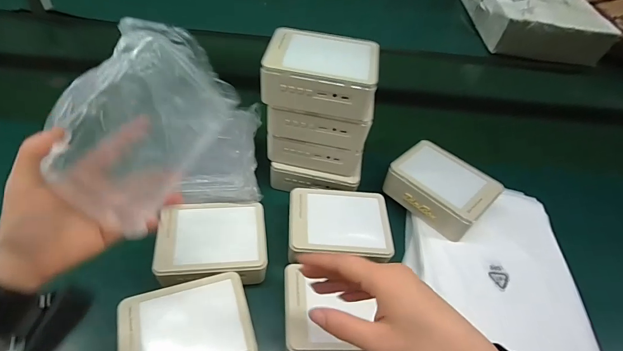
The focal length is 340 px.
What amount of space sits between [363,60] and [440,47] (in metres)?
0.902

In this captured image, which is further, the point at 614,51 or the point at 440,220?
the point at 614,51

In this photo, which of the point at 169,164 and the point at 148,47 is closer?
the point at 148,47

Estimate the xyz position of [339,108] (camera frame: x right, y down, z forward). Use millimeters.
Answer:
(33, -85, 438)

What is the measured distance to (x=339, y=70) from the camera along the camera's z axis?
1.405 feet

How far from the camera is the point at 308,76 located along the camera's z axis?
408mm

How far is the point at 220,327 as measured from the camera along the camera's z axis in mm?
467

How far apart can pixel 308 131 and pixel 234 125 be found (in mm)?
114

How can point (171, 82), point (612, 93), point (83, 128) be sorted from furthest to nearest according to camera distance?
1. point (612, 93)
2. point (171, 82)
3. point (83, 128)

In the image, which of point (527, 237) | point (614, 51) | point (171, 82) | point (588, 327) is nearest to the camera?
point (171, 82)

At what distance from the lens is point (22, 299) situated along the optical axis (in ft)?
0.802

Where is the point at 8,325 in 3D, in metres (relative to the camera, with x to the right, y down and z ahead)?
(-0.231, 0.114, 0.241)

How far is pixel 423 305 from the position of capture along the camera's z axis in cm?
24.6

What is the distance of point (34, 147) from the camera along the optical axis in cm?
23.7

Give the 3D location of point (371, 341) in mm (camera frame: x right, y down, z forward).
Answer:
(42, 119, 252)

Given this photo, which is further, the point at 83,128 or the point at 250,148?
the point at 250,148

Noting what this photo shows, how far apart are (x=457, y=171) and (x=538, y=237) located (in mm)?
145

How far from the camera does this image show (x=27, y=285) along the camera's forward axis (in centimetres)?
24.5

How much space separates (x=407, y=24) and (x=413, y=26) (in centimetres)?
2.0

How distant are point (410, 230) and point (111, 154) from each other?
0.434 m

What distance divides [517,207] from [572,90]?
3.358 feet

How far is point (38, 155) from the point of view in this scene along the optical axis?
0.239 m

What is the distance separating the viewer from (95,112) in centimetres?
27.0
